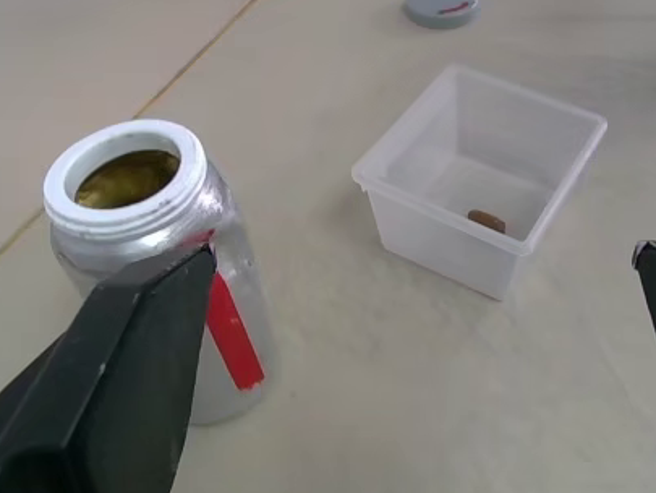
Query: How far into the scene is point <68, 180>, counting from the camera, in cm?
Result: 17.9 centimetres
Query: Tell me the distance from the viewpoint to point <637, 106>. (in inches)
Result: 12.4 inches
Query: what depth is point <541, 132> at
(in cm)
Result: 29.0 centimetres
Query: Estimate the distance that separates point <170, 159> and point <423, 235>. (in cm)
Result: 10.7 centimetres
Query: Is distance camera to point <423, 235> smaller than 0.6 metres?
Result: yes
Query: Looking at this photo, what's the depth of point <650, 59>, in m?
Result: 0.339 metres
